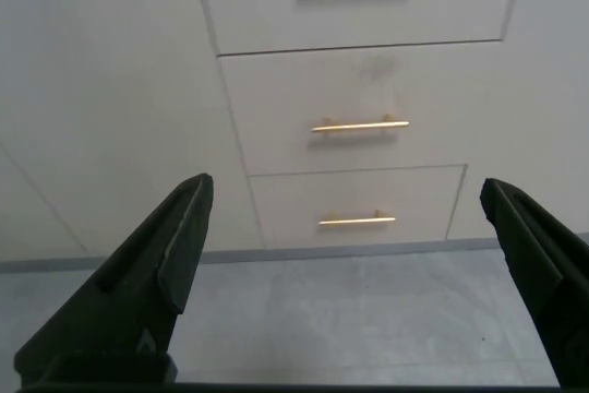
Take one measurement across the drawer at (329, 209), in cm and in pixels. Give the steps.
Physical size ≈ 40.1 cm
Endpoints: (258, 213), (454, 203)
Size in pixels = sqrt((454 - 258)^2 + (213 - 203)^2) = 196 px
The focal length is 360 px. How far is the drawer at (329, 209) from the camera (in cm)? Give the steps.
Depth = focal length * physical size / size in pixels = 360 * 40.1 / 196 = 73.7 cm
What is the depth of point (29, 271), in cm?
88.5
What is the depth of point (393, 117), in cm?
58.3
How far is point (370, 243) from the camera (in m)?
0.843
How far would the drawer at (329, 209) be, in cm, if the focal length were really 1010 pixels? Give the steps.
Depth = focal length * physical size / size in pixels = 1010 * 40.1 / 196 = 206.6 cm
